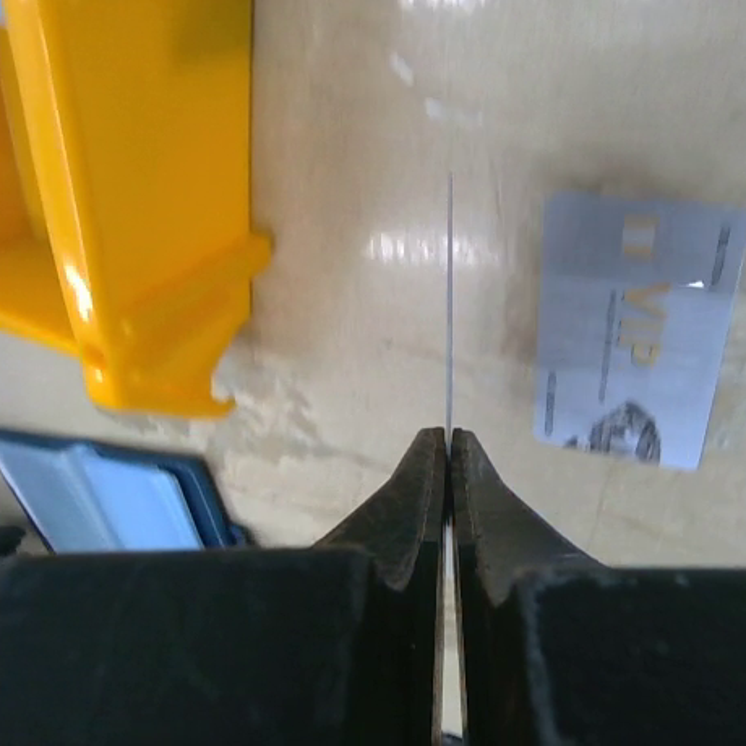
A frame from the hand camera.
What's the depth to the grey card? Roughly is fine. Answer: about 7 inches
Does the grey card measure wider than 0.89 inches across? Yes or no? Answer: yes
